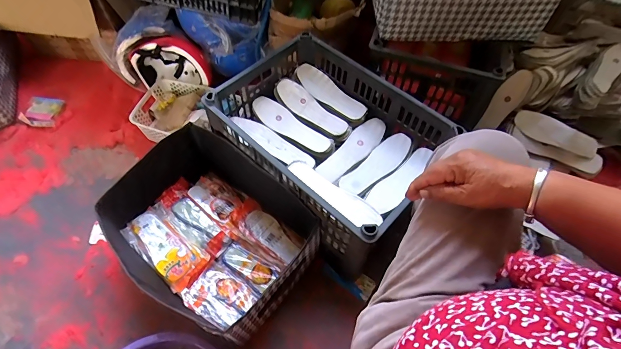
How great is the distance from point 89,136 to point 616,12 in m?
1.789

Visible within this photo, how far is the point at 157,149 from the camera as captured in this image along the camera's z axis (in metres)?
0.878

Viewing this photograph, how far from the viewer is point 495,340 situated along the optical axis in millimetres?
206

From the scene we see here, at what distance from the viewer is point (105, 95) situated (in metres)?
1.146

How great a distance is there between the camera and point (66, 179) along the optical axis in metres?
0.978

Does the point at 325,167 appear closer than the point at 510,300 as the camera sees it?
No

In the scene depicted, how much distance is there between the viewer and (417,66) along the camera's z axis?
2.944 ft

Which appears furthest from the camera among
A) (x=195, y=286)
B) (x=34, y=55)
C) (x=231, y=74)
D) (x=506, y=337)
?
(x=34, y=55)

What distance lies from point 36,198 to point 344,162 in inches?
33.53

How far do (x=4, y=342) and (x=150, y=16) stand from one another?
91.9cm

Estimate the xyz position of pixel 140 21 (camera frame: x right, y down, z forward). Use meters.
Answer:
(-0.506, -0.456, 1.021)

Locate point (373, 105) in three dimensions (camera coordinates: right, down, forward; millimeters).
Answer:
(163, -177, 885)

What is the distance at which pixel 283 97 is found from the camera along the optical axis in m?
0.908

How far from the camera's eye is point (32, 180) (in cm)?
98.0

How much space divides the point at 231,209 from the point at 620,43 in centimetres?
118.6

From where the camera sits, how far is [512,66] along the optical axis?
952 mm

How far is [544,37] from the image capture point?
0.970m

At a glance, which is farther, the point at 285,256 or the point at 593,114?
the point at 593,114

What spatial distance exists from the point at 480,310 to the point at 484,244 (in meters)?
0.197

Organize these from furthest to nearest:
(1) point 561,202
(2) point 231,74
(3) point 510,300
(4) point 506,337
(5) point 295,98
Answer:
(2) point 231,74
(5) point 295,98
(1) point 561,202
(3) point 510,300
(4) point 506,337

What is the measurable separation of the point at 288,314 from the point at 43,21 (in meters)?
1.205

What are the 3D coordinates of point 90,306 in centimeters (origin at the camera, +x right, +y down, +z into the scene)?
(-50.6, 30.3, 78.9)

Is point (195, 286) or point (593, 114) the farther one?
point (593, 114)
